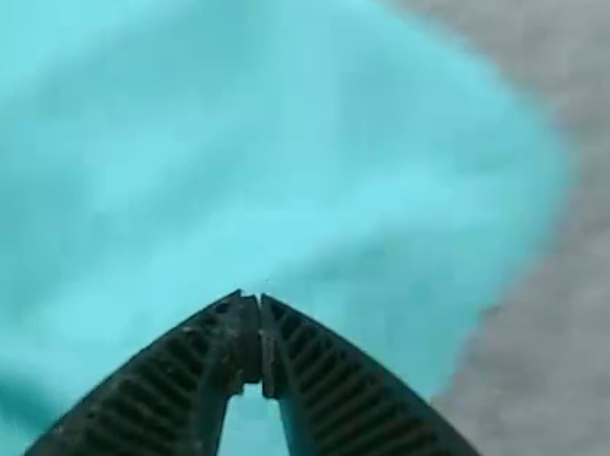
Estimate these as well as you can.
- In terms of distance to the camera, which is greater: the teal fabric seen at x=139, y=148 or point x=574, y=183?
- Point x=574, y=183.
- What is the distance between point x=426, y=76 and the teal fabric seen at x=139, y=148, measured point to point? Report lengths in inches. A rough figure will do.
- 3 in.
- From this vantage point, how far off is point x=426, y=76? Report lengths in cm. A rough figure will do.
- 20 cm.
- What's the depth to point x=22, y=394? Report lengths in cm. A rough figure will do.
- 18 cm.
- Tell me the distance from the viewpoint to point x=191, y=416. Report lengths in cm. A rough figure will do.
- 10 cm.
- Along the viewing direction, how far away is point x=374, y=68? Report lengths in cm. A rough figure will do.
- 19 cm.
